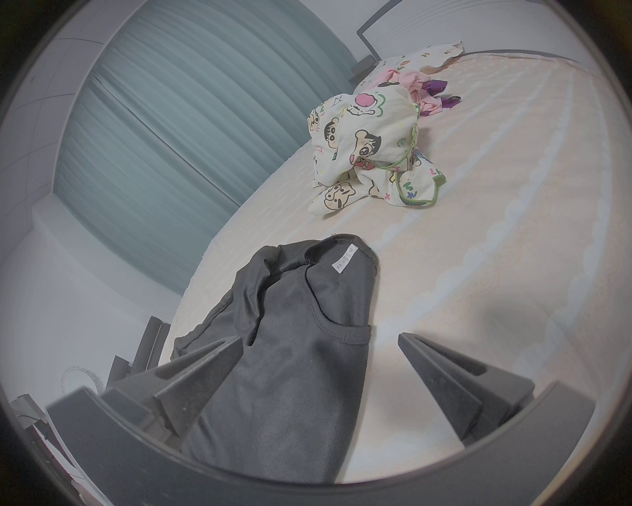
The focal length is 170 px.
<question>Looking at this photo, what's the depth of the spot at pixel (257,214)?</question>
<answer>0.62 m</answer>
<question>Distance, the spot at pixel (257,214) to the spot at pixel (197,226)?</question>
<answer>1.39 m</answer>
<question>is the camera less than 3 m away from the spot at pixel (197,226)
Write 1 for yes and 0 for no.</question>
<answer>1</answer>
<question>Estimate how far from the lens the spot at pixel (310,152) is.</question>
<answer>0.72 m</answer>
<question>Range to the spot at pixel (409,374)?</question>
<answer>0.09 m</answer>
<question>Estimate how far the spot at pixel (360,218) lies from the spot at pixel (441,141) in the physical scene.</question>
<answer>0.18 m</answer>
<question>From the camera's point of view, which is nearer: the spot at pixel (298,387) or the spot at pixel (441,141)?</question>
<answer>the spot at pixel (298,387)</answer>
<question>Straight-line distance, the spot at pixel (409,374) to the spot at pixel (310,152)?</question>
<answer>0.84 m</answer>
